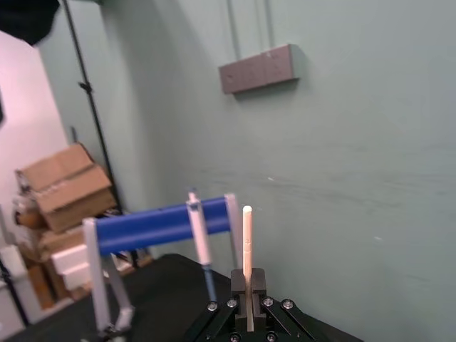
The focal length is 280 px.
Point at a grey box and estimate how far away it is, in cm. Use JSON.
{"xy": [258, 69], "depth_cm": 78.4}
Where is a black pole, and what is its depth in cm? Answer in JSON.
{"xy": [84, 87], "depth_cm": 103.9}
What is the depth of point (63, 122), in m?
2.34
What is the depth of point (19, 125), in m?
2.17
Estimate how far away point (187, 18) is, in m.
0.98
